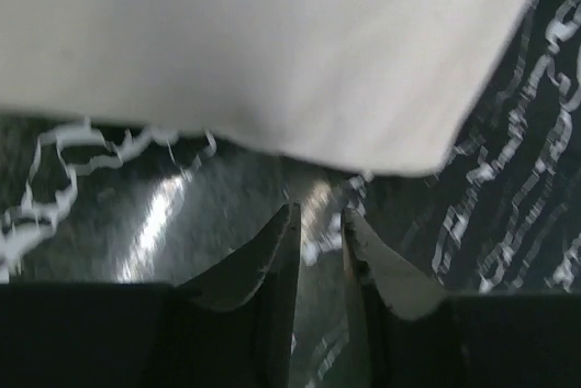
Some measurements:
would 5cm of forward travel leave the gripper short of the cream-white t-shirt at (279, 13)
yes
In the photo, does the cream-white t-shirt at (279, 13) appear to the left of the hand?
yes
